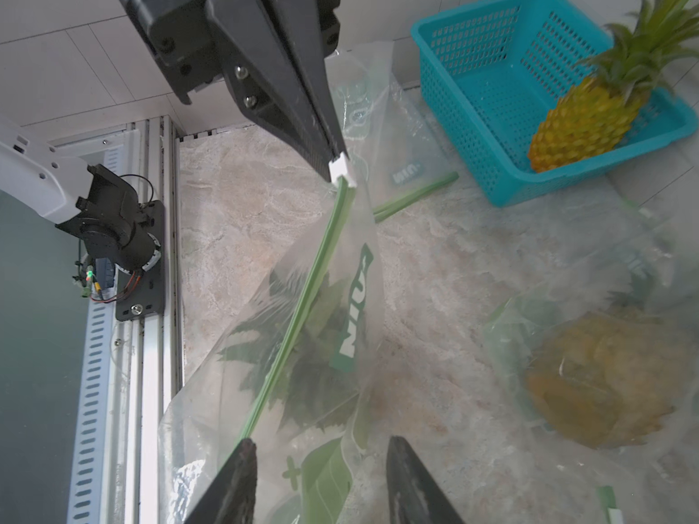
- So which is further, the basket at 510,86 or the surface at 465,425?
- the basket at 510,86
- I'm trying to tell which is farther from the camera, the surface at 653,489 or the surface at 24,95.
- The surface at 24,95.
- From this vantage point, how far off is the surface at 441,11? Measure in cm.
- It's about 61.1 cm away.
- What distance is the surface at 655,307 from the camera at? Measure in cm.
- It's 35.4 cm away.
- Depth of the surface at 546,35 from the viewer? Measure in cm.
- The surface at 546,35 sits about 57.1 cm away.
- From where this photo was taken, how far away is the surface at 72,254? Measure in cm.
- The camera is 48.2 cm from the surface at 72,254.
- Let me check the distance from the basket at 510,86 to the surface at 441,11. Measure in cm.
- It comes to 18.6 cm.
